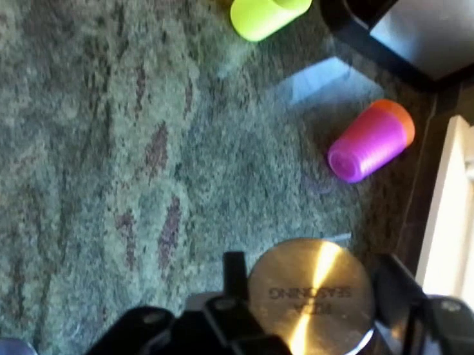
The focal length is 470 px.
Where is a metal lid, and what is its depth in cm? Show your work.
Position in the image: (309, 282)
Edge pixels: (267, 250), (362, 346)
Size in the image = sqrt((362 - 267)^2 + (346 - 250)^2) = 135 px
Actual size ≈ 4.3 cm
Distance = focal length * actual size / size in the image = 470 * 4.3 / 135 = 15.0 cm
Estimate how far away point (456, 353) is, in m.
0.10
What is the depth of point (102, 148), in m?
0.49
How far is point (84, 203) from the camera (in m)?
0.48
